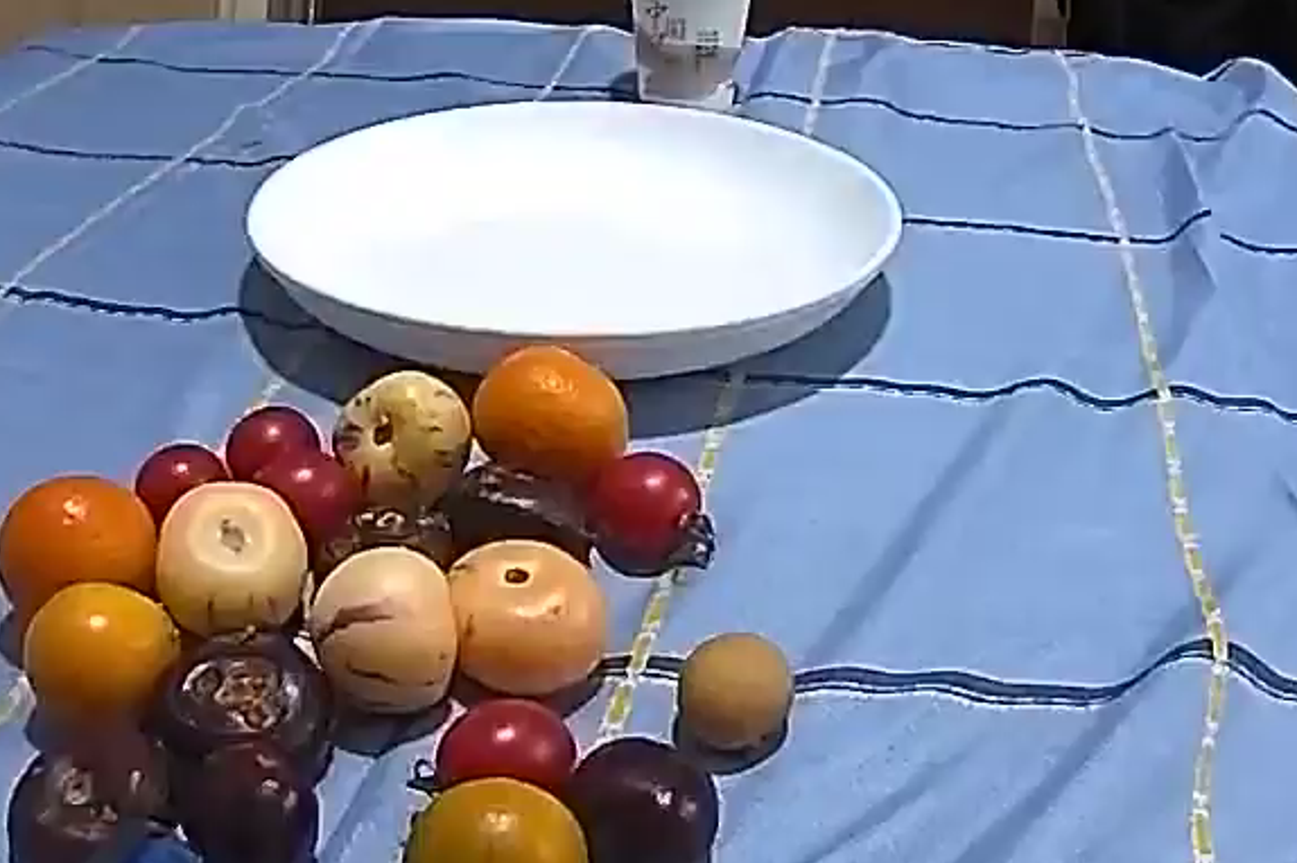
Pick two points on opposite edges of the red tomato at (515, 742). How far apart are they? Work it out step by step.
Physical span ≈ 3.1 cm
Edge pixels: (440, 738), (578, 747)
Span in pixels = √((578 - 440)² + (747 - 738)²) = 138 px
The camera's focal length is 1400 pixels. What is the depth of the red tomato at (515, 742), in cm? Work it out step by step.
Distance = focal length × physical span / span in pixels = 1400 × 3.1 / 138 = 31.4 cm
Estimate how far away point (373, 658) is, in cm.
31.5
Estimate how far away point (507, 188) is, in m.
0.618
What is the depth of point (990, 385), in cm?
50.4
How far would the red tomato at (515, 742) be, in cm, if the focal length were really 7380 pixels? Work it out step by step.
Distance = focal length × physical span / span in pixels = 7380 × 3.1 / 138 = 165.8 cm
